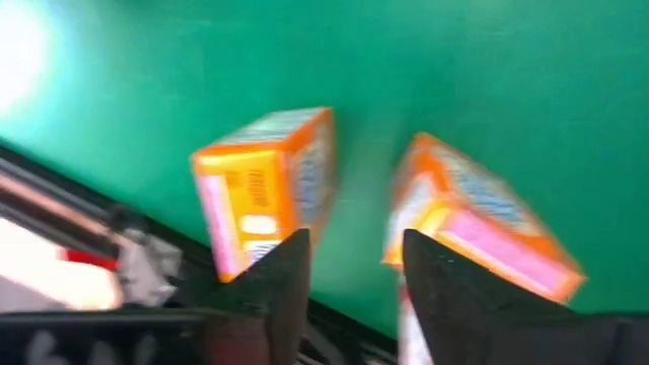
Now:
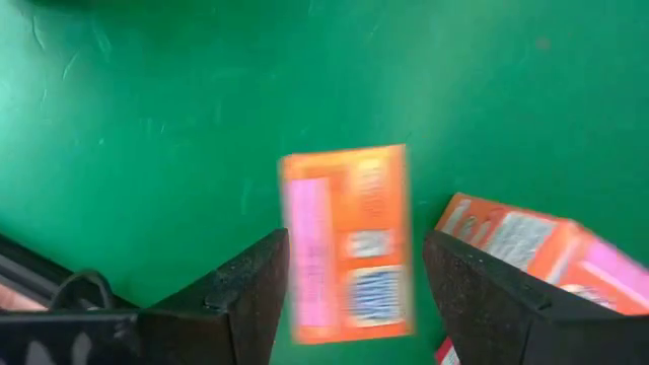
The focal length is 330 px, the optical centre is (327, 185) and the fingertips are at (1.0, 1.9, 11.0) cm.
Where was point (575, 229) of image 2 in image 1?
[445, 204]
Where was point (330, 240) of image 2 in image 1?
[231, 219]
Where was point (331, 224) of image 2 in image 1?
[230, 208]
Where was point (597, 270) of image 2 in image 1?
[457, 238]
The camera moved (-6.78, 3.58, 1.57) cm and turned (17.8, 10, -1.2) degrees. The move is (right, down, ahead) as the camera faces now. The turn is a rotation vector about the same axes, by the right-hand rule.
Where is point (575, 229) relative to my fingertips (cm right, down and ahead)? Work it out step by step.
Same point in image 1: (445, 204)
Lens distortion: small
Corrected for the turn = (445, 204) rotated by (-17.8, -10, 1.2) degrees = (387, 311)
Disparity in x = 387 - 575 = -188 px
Pixels from centre = 387 - 327 = 60 px
Depth = (focal length * move right - pixels from centre * move ahead) / disparity = (330 * (-6.78) - 60 * 1.57) / (-188) = (-2237.4 - 94.2) / (-188) = -2331.6 / (-188) = 12.4 cm
Right of the camera ≈ 9.5 cm
Down from the camera ≈ 1.7 cm
Offset = (right, down, depth) - fingertips = (9.5, 1.7, 12.4) - (1.0, 1.9, 11.0) = (8.5, -0.2, 1.4) cm
Between the fingers? no
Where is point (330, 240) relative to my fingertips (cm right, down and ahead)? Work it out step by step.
Same point in image 1: (231, 219)
Lens distortion: small
Corrected for the turn = (231, 219) rotated by (-17.8, -10, 1.2) degrees = (150, 334)
Disparity in x = 150 - 330 = -180 px
Pixels from centre = 150 - 327 = -177 px
Depth = (focal length * move right - pixels from centre * move ahead) / disparity = (330 * (-6.78) - (-177) * 1.57) / (-180) = (-2237.4 - (-277.89)) / (-180) = -1959.51 / (-180) = 10.9 cm
Right of the camera = (x - centre x) * depth / focal length = (330 - 327) * 10.9 / 330 = 0.1 cm
Down from the camera = (y - centre y) * depth / focal length = (240 - 185) * 10.9 / 330 = 1.8 cm
Offset = (right, down, depth) - fingertips = (0.1, 1.8, 10.9) - (1.0, 1.9, 11.0) = (-0.9, -0.1, -0.1) cm
Between the fingers? yes
